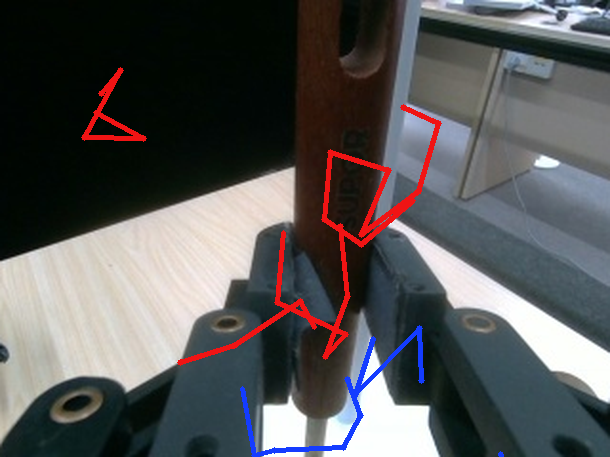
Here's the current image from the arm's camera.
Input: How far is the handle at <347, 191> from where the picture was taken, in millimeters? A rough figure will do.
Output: 87 mm
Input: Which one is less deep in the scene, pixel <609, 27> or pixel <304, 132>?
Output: Pixel <304, 132>
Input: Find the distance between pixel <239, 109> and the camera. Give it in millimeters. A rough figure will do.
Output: 1181 mm
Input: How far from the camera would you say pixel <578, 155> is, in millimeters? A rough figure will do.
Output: 1553 mm
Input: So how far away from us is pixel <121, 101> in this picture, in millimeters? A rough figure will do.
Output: 938 mm
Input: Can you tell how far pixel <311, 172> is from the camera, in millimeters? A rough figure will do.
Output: 86 mm
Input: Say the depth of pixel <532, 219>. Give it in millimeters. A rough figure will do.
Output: 1888 mm
